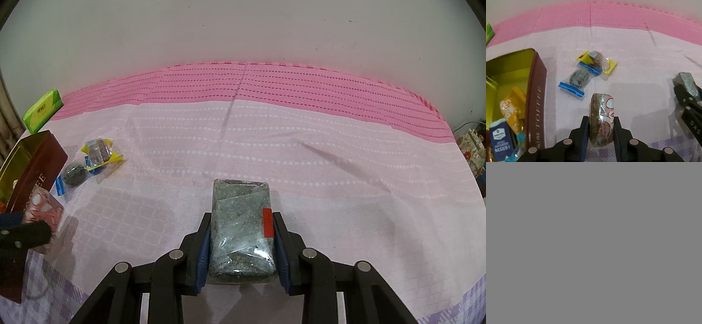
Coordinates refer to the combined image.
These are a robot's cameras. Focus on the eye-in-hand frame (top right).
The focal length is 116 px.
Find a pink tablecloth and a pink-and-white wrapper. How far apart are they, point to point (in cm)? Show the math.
Pink tablecloth: pixel (637, 67), depth ≈ 19.8 cm
Pink-and-white wrapper: pixel (602, 119), depth ≈ 10.4 cm
Offset in the image plane ≈ 9.3 cm
Depth offset = 19.8 − 10.4 = 9.4 cm
Distance = √(offset in the image plane² + depth offset²) = √(9.3² + 9.4²) = 13.2 cm
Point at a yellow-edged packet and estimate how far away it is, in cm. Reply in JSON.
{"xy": [598, 59], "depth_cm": 17.3}
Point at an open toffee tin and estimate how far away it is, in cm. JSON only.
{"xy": [539, 93], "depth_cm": 14.9}
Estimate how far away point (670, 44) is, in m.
0.23
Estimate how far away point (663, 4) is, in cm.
28.5
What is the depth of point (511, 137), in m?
0.12
